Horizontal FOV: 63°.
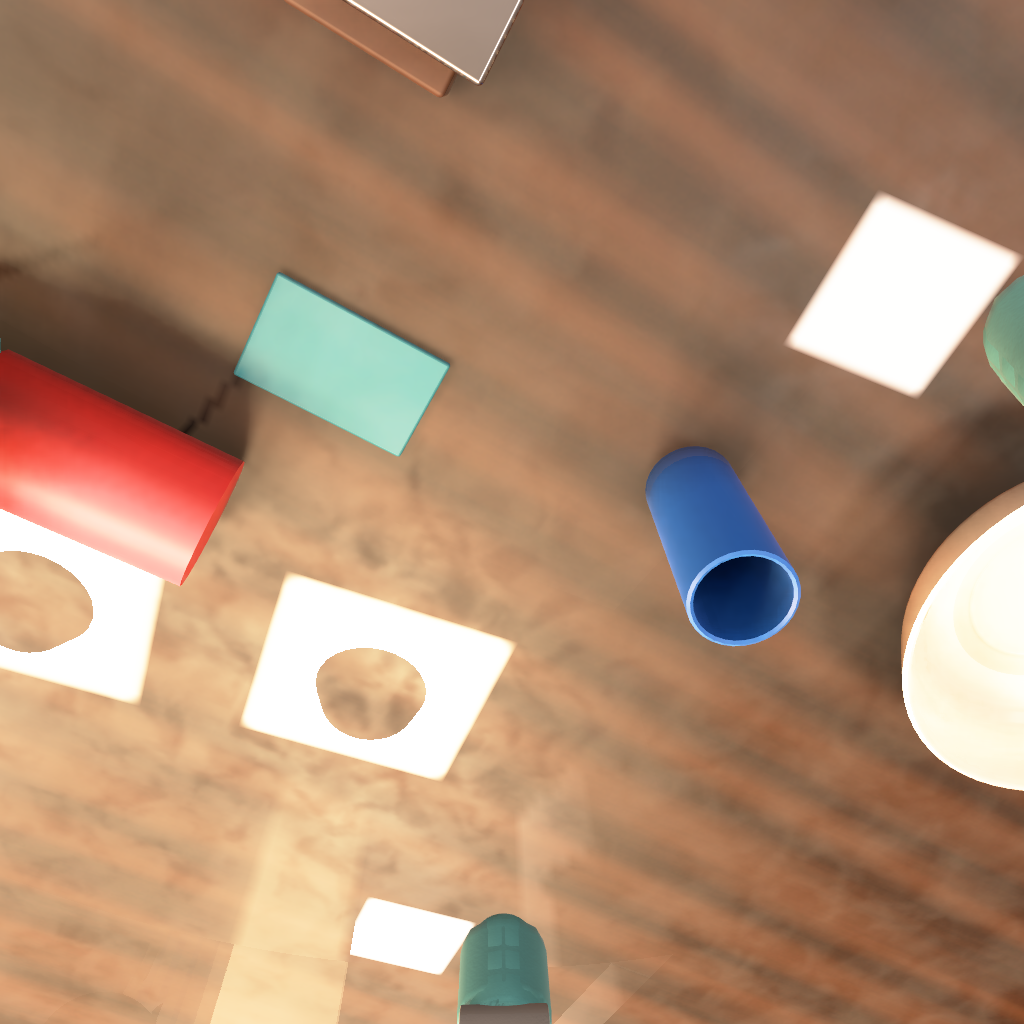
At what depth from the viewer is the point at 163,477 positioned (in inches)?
13.11

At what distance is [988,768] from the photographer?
0.417 meters

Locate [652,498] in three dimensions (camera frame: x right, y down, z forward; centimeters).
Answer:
(6.3, -0.6, 37.7)

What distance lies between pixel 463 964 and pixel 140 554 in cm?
21.4

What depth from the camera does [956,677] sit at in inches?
16.89

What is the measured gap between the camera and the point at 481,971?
7.75 inches

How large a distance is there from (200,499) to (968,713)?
0.387 metres

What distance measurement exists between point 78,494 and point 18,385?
0.047 metres

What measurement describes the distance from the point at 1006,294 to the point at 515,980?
17.3 centimetres

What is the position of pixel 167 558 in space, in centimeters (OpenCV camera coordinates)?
(-13.8, 1.9, 33.8)

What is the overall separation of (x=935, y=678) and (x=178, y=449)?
0.375 meters

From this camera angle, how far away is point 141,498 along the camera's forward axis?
1.081 ft

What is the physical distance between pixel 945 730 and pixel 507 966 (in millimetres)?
308

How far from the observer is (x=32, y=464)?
0.320 meters

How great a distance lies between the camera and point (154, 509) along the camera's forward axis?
1.086 ft

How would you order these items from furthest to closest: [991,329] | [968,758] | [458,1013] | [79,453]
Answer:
[968,758] > [79,453] > [458,1013] > [991,329]

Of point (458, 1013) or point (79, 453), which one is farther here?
point (79, 453)

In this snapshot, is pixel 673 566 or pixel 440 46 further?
pixel 673 566

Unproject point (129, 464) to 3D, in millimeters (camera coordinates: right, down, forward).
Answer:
(-150, -19, 329)

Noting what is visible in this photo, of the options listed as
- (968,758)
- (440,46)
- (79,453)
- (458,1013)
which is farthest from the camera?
(968,758)

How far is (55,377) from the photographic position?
33.8 cm

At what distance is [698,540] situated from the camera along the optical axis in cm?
31.8

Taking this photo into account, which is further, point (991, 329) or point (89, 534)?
point (89, 534)
